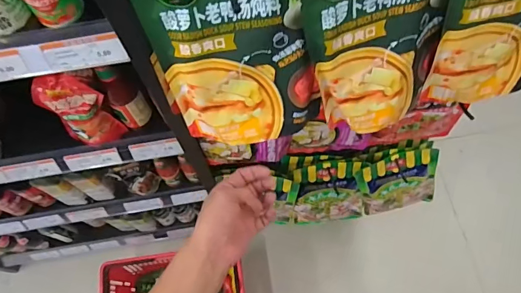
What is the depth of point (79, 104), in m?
0.642
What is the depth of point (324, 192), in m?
0.981
